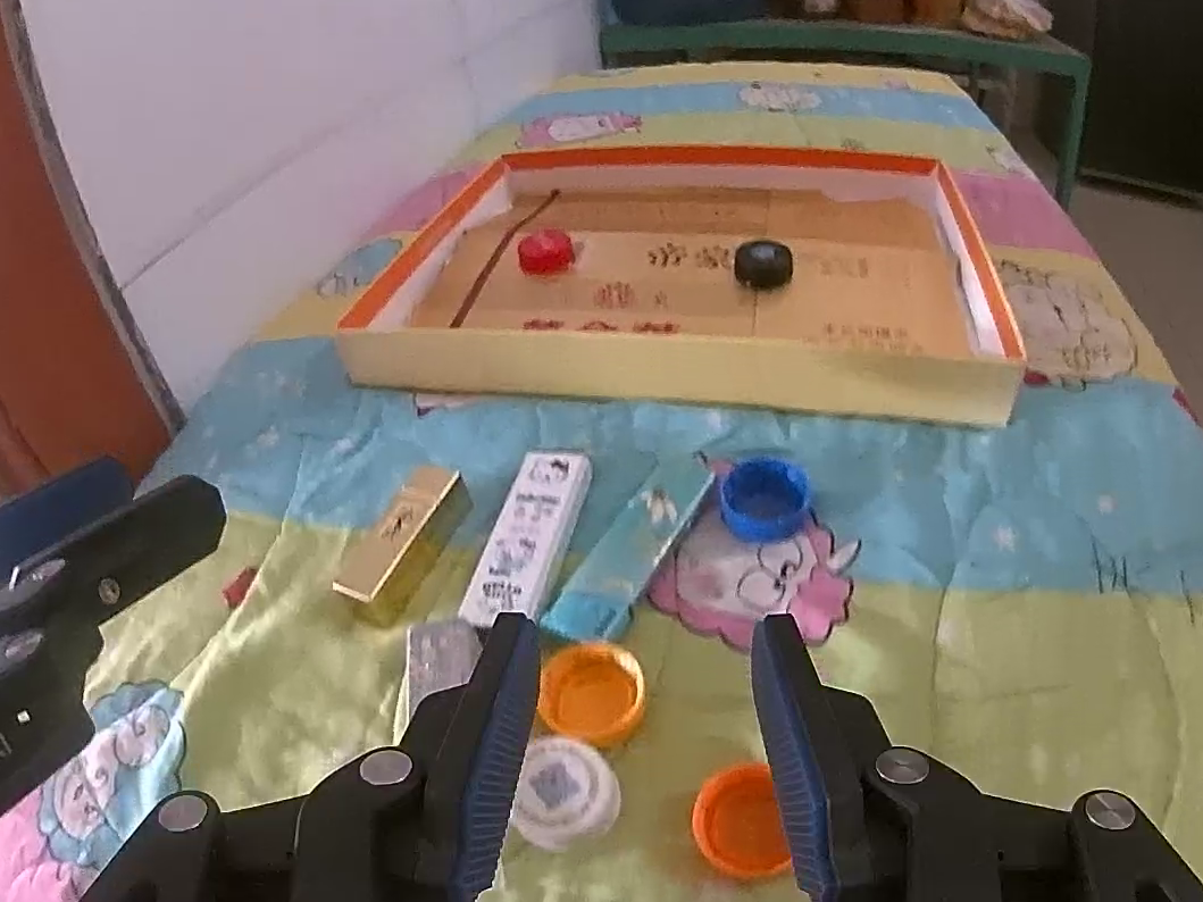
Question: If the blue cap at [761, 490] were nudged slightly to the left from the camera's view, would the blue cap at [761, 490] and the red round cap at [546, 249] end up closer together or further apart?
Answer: closer together

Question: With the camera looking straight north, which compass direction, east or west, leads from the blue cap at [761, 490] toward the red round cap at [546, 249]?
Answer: west

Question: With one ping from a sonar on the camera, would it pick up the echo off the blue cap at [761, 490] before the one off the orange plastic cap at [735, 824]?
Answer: no

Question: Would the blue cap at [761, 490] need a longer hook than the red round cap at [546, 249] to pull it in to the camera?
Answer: no

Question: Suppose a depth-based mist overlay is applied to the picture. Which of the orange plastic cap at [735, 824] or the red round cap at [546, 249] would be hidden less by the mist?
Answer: the orange plastic cap

